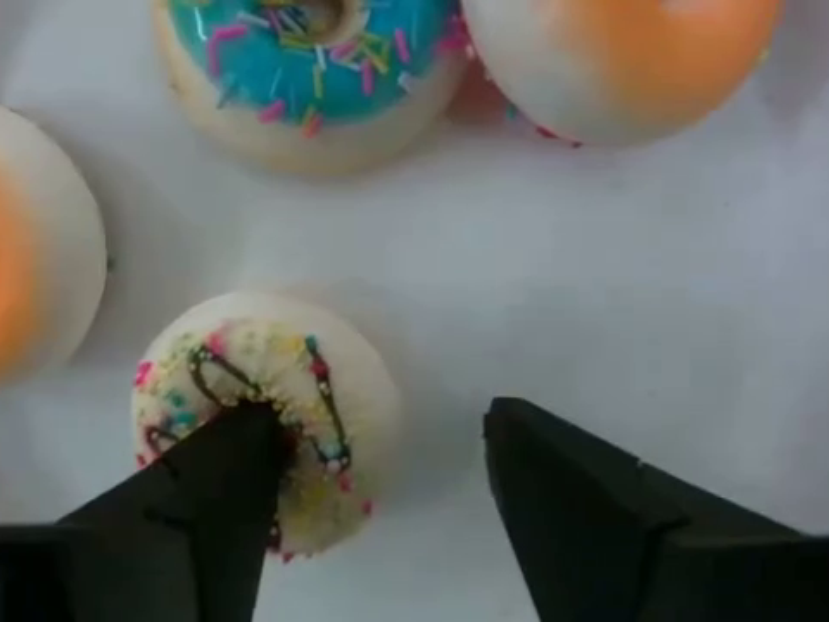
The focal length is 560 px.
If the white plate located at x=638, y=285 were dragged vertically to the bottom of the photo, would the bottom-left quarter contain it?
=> no
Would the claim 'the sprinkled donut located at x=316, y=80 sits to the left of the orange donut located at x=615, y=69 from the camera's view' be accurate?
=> yes
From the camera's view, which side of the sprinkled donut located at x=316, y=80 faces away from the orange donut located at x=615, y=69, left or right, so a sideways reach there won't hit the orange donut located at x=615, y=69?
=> left
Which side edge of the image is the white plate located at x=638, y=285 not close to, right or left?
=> left
